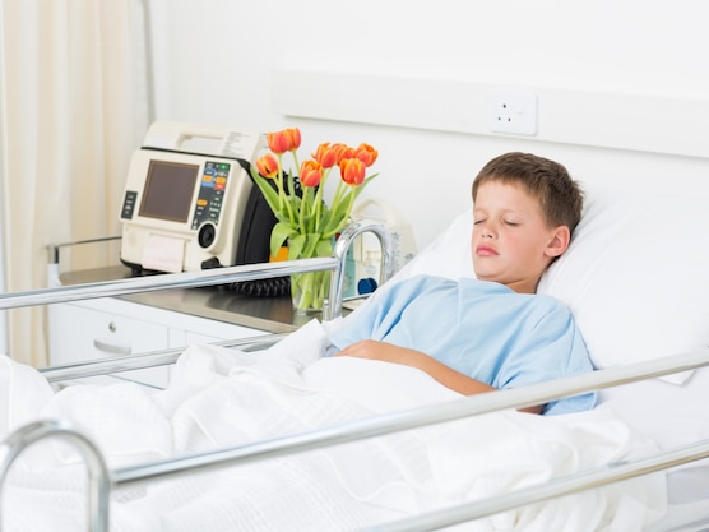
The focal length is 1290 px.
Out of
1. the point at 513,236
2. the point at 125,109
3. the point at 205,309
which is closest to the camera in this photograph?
the point at 513,236

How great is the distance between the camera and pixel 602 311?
206 centimetres

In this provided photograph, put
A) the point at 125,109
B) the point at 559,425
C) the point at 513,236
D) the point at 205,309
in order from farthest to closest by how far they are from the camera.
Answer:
the point at 125,109
the point at 205,309
the point at 513,236
the point at 559,425

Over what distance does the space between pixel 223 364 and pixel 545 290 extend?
57 centimetres

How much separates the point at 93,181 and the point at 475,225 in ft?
4.57

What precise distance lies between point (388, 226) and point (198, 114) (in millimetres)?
862

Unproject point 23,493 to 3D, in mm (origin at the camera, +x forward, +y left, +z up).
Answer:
(1527, 390, -268)

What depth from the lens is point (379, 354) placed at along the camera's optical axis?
6.68 feet

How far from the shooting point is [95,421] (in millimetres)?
1768

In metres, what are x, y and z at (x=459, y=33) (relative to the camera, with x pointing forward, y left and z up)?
(2.82, -0.23, 0.51)

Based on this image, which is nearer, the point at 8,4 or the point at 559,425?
the point at 559,425

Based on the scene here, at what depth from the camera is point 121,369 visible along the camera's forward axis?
2087 millimetres

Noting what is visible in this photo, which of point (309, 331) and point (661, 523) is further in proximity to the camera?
point (309, 331)

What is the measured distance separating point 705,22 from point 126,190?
1445 millimetres

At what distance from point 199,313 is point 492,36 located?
0.86 m

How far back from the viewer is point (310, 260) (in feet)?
7.84

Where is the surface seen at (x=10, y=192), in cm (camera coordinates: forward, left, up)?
(312, 83, 18)

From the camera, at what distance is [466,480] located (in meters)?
1.59

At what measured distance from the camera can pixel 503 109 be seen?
8.90ft

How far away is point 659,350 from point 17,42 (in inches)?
72.0

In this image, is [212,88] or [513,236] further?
[212,88]

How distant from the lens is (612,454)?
166 centimetres

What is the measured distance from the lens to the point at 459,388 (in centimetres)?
199
